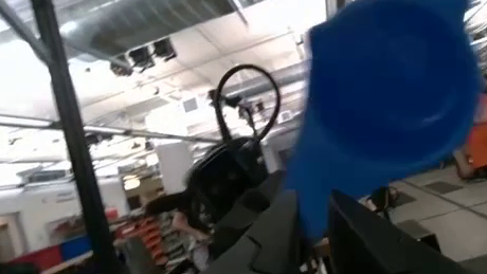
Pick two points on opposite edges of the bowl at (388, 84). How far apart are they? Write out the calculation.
Physical size: about 6.7 cm
Edge pixels: (326, 21), (422, 169)
Size in the image = sqrt((422 - 326)^2 + (169 - 21)^2) = 176 px
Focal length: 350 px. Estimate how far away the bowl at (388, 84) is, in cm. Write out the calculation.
Distance from the camera = focal length * physical size / size in the image = 350 * 6.7 / 176 = 13.3 cm
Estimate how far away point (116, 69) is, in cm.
350.9
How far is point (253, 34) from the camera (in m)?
3.851
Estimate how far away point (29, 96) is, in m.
3.208
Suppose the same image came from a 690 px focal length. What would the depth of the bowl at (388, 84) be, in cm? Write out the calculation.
Distance from the camera = focal length * physical size / size in the image = 690 * 6.7 / 176 = 26.3 cm
